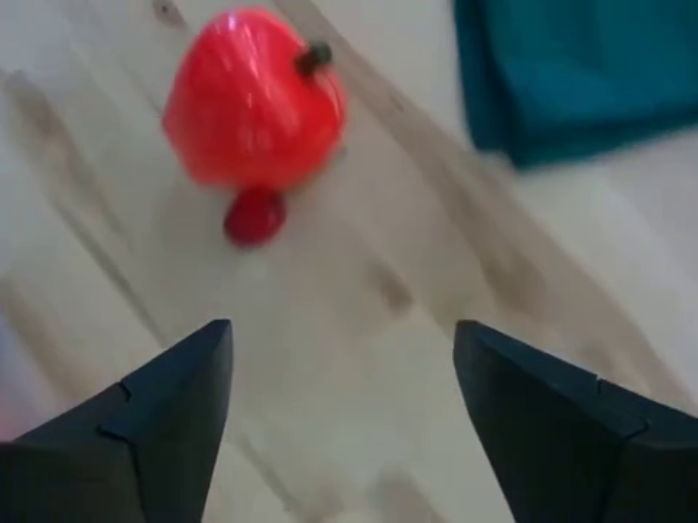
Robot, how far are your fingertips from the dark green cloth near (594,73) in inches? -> 6 in
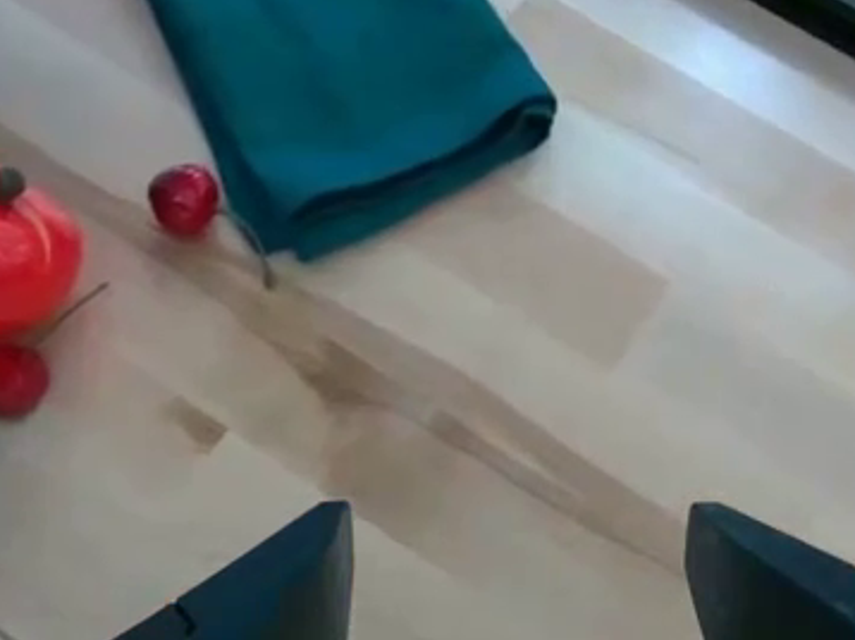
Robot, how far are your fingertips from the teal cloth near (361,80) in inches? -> 9 in
